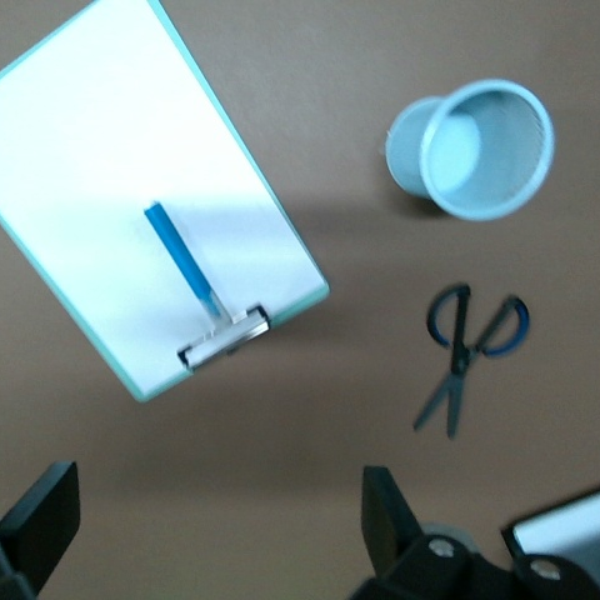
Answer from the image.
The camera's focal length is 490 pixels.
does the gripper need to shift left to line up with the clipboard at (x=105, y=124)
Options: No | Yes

Yes

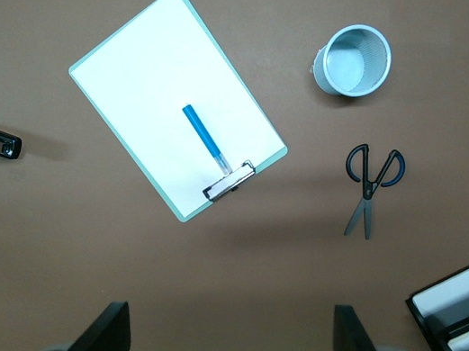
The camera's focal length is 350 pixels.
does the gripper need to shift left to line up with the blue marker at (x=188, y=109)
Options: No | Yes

Yes

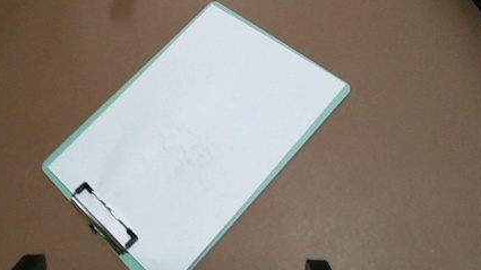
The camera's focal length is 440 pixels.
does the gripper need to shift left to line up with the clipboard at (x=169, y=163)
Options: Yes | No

Yes

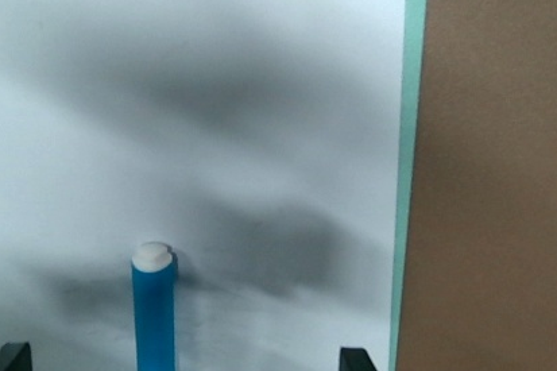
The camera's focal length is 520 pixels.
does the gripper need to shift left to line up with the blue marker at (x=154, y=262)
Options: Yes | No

Yes

